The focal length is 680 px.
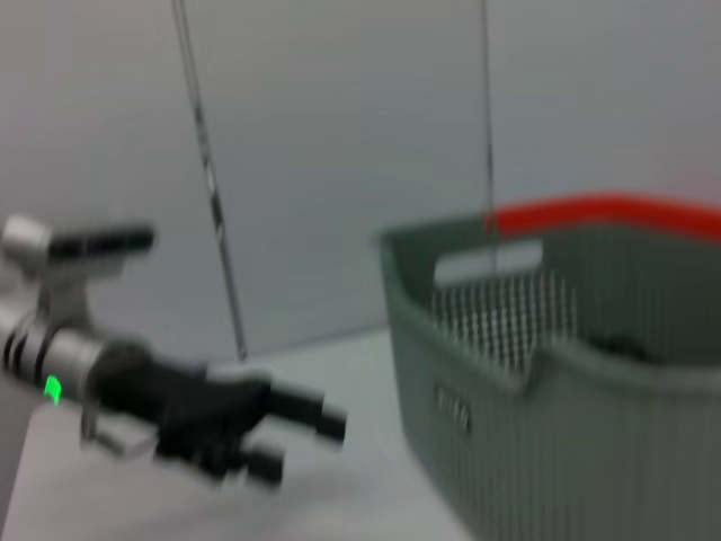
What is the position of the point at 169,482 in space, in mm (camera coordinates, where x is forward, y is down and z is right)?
(579, 178, -167)

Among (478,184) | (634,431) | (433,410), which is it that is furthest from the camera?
(478,184)

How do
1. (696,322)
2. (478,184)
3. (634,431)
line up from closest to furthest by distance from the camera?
(634,431) → (696,322) → (478,184)

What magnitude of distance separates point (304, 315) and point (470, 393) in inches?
17.96

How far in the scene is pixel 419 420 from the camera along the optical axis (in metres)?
0.55

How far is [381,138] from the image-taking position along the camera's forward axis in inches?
32.57

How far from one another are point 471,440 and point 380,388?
26.5cm

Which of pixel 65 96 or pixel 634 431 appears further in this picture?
pixel 65 96

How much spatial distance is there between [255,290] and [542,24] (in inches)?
18.72

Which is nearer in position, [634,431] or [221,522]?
[634,431]

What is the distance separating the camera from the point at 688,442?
0.955 ft

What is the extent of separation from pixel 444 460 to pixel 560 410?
18.5 cm

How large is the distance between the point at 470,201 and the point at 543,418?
0.56 meters

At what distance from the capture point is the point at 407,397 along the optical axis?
0.57m

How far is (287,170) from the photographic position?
2.641 ft

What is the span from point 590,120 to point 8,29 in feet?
2.23

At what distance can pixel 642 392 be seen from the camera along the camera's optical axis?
29.1cm

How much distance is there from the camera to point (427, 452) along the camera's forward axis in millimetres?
547

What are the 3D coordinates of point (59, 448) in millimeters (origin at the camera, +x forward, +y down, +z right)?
(658, 168, -295)

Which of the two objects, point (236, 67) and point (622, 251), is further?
point (236, 67)

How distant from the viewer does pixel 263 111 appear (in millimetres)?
776

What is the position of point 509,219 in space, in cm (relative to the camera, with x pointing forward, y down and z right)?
(63.1, -4.9, 13.1)

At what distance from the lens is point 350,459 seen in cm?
58.4
